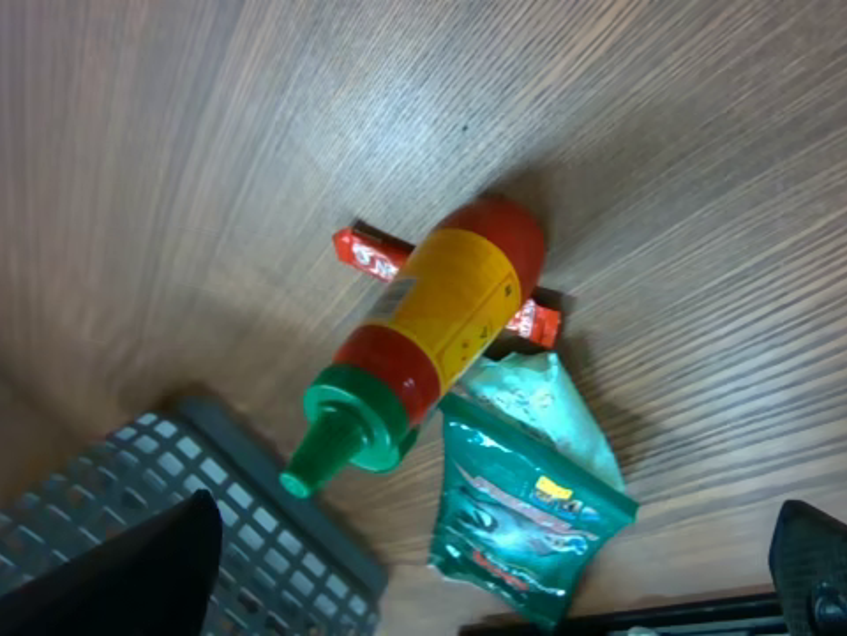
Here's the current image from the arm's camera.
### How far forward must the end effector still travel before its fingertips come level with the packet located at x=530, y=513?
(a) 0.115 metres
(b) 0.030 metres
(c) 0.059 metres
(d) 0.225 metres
(d) 0.225 metres

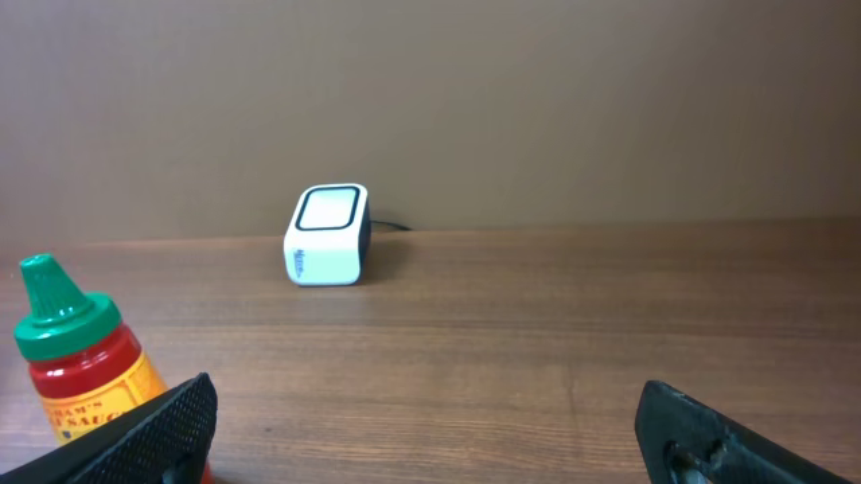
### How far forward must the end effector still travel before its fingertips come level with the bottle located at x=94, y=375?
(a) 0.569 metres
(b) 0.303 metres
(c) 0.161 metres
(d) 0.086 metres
(d) 0.086 metres

